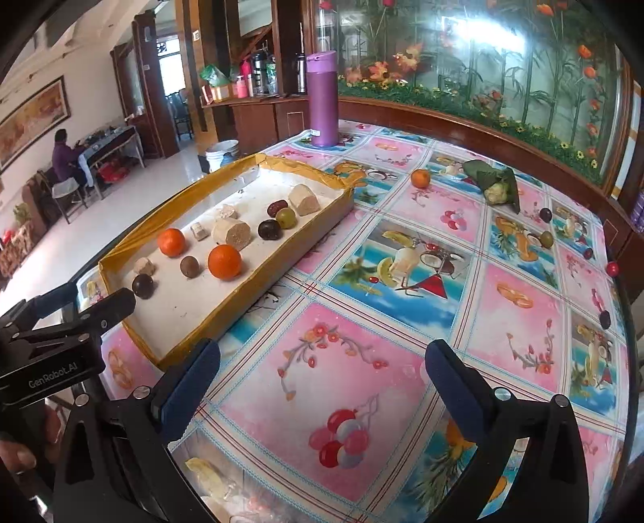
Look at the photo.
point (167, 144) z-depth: 2.86 meters
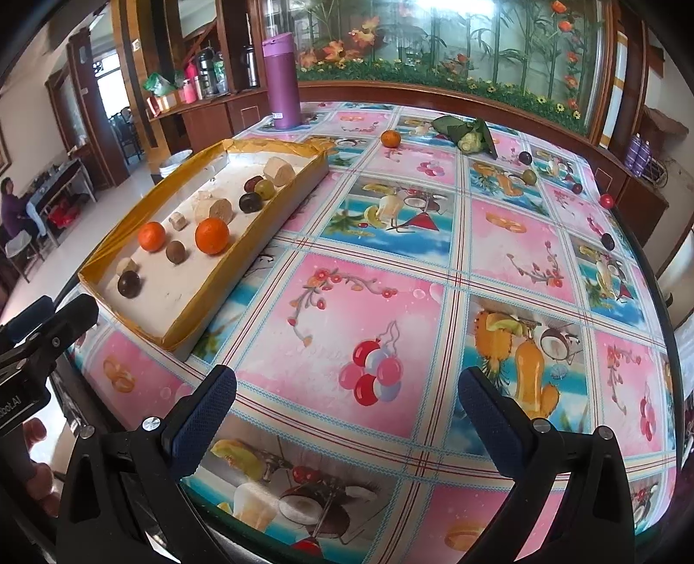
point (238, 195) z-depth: 0.31 meters
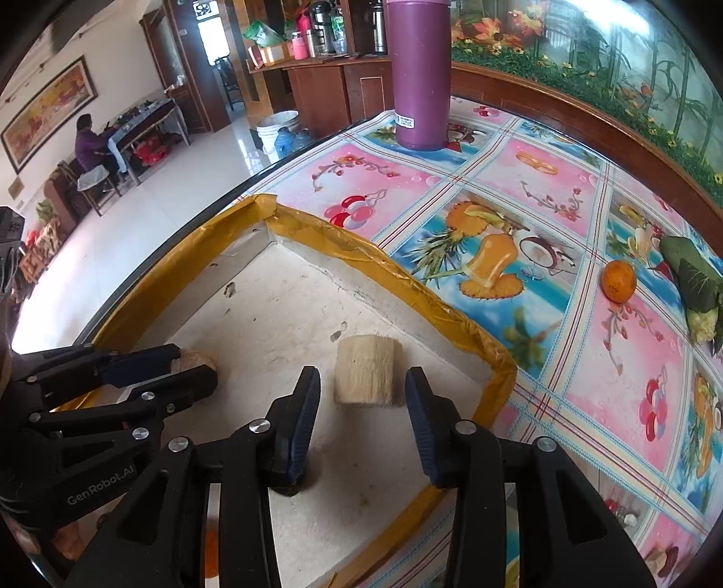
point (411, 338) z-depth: 0.15 meters
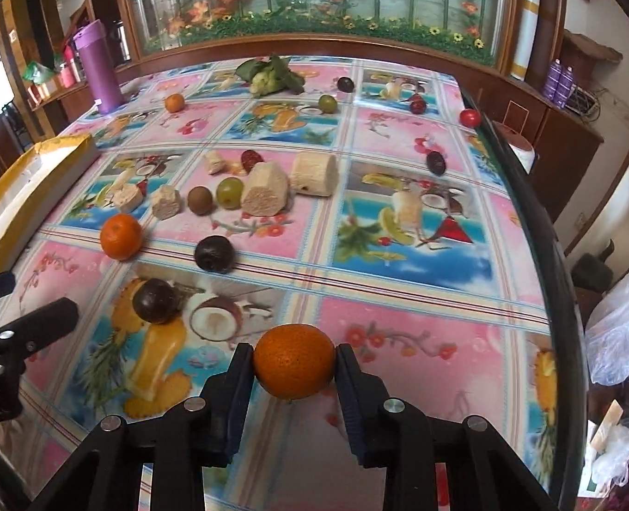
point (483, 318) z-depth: 0.16 meters
